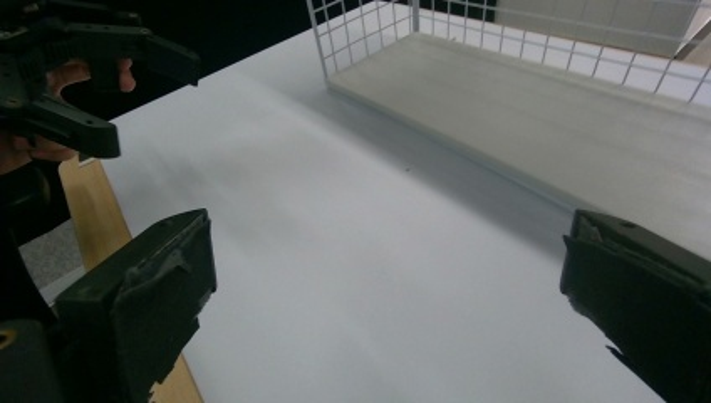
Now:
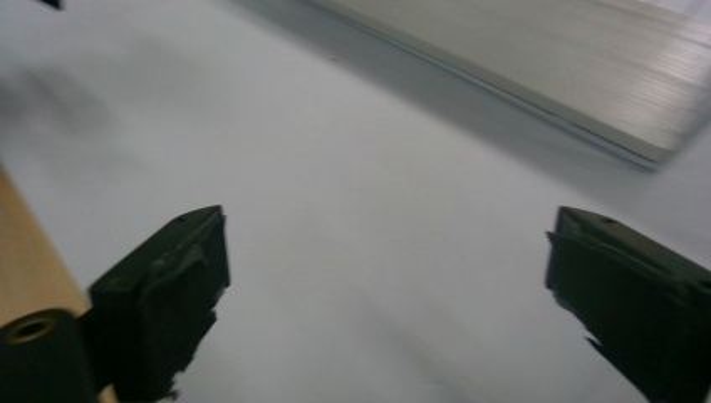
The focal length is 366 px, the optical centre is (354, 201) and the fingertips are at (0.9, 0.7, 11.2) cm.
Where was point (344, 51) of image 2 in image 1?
[416, 159]
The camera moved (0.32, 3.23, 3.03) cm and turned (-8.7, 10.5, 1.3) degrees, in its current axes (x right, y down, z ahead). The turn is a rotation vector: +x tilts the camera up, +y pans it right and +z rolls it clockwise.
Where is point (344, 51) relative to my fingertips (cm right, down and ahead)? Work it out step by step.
In image 1: (416, 159)
Lens distortion: small
Without the rotation = (416, 159) rotated by (8.7, -10.5, -1.3) degrees = (347, 101)
Shift in y = 101 − 51 = 50 px
Pixels from centre = 101 − 201 = -100 px
Depth = (focal length × move down − pixels from centre × move ahead) ÷ shift = (366 × 3.23 − (-100) × 3.03) ÷ 50 = (1182.18 − (-303)) ÷ 50 = 1485.18 ÷ 50 = 29.7 cm
Right of the camera = (x − centre x) × depth ÷ focal length = (344 − 354) × 29.7 ÷ 366 = -0.8 cm
Down from the camera = (y − centre y) × depth ÷ focal length = (51 − 201) × 29.7 ÷ 366 = -12.2 cm
From the fingertips = (right, down, depth) − fingertips = (-0.8, -12.2, 29.7) − (0.9, 0.7, 11.2) = (-1.7, -12.9, 18.5) cm
Between the fingers? no
